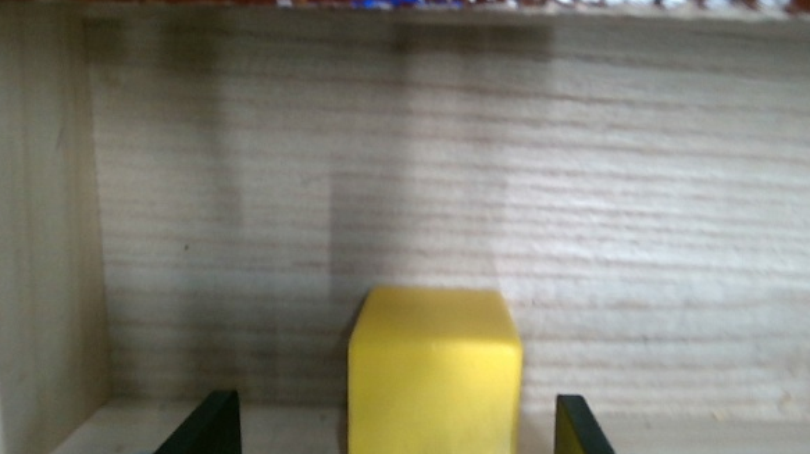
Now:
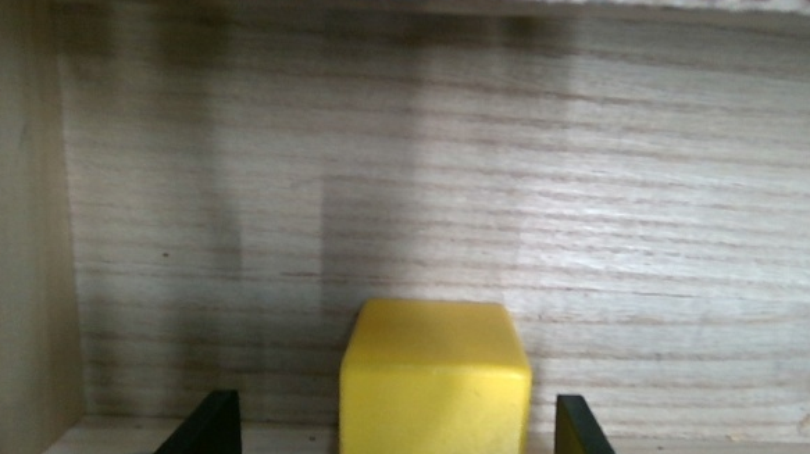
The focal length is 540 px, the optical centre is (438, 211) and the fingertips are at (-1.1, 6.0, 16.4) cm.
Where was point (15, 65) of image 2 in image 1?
[53, 75]
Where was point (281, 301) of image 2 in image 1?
[293, 289]
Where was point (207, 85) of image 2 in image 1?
[224, 90]
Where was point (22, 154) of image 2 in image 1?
[59, 156]
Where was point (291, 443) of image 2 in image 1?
[303, 421]
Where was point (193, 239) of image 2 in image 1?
[212, 232]
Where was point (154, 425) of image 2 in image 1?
[175, 407]
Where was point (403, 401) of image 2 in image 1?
[406, 380]
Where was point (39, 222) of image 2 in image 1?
[73, 218]
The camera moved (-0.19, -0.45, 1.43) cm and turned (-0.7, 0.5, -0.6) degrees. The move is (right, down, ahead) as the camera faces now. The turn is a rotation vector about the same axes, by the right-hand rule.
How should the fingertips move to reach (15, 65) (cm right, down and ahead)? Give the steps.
In image 1: (53, 75)
Lens distortion: small
Corrected for the turn = (53, 75) rotated by (0.7, -0.5, 0.6) degrees = (46, 63)
Parallax in x = 46 - 15 = 31 px
Pixels from centre = 46 - 438 = -392 px
Depth = (focal length * move right - pixels from centre * move ahead) / parallax = (540 * (-0.19) - (-392) * 1.43) / 31 = (-102.6 - (-560.56)) / 31 = 457.96 / 31 = 14.8 cm
Right of the camera = (x - centre x) * depth / focal length = (15 - 438) * 14.8 / 540 = -11.6 cm
Down from the camera = (y - centre y) * depth / focal length = (65 - 211) * 14.8 / 540 = -4.0 cm
From the fingertips = (right, down, depth) - fingertips = (-11.6, -4.0, 14.8) - (-1.1, 6.0, 16.4) = (-10.5, -10.0, -1.6) cm
If I closed now, would that point be between the fingertips? no
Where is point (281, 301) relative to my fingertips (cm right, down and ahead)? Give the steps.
In image 1: (293, 289)
Lens distortion: small
Corrected for the turn = (293, 289) rotated by (0.7, -0.5, 0.6) degrees = (287, 281)
Parallax in y = 281 - 301 = -20 px
Pixels from centre = 281 - 211 = 70 px
Depth = (focal length * move down - pixels from centre * move ahead) / parallax = (540 * (-0.45) - 70 * 1.43) / (-20) = (-243 - 100.1) / (-20) = -343.1 / (-20) = 17.2 cm
Right of the camera = (x - centre x) * depth / focal length = (281 - 438) * 17.2 / 540 = -5.0 cm
Down from the camera = (y - centre y) * depth / focal length = (301 - 211) * 17.2 / 540 = 2.9 cm
From the fingertips = (right, down, depth) - fingertips = (-5.0, 2.9, 17.2) - (-1.1, 6.0, 16.4) = (-3.9, -3.1, 0.8) cm
If I closed now, would that point be between the fingertips? no
